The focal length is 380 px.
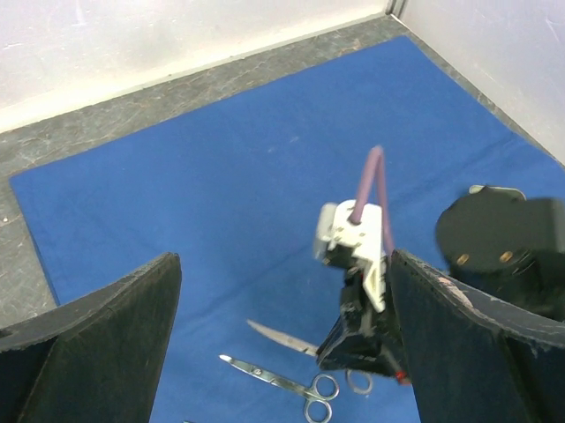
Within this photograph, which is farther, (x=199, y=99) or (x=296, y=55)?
(x=296, y=55)

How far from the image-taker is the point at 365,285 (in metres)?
0.276

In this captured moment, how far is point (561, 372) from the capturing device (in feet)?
0.182

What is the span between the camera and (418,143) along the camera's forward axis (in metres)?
0.617

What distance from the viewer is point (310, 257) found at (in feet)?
1.625

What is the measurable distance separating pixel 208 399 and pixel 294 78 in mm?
517

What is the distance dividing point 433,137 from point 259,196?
0.315m

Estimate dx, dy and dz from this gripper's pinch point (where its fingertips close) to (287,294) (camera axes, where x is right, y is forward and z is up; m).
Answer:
(0.005, 0.318, -0.083)

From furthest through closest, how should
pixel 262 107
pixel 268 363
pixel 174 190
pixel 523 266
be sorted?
1. pixel 262 107
2. pixel 174 190
3. pixel 268 363
4. pixel 523 266

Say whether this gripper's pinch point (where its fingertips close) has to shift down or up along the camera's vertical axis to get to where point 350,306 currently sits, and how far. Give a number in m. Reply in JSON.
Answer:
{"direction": "down", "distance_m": 0.052}

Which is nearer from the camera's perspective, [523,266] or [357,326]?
[523,266]

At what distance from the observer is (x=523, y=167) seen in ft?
2.004

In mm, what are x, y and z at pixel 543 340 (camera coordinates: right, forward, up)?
(45, 64, -22)

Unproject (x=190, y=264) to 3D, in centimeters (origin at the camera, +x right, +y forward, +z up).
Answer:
(-11.4, 47.5, -6.6)

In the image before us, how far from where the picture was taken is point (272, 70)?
680 millimetres

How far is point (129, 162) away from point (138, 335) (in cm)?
48.6

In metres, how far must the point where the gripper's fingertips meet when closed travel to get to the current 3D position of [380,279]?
0.152

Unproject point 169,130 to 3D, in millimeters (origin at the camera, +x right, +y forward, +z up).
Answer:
(-171, 582, 123)

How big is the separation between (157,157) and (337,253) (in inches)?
15.05

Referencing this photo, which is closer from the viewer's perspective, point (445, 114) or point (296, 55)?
point (445, 114)

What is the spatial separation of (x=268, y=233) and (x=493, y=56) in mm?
561

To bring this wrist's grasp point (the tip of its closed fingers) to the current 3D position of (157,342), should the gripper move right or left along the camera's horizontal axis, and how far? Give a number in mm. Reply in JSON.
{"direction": "left", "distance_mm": 41}

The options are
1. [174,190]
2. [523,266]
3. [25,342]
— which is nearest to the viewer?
[25,342]

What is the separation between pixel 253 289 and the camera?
0.467m

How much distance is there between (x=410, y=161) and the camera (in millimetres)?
596

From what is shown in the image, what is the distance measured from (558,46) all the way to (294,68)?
435 millimetres

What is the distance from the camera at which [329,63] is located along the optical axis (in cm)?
69.9
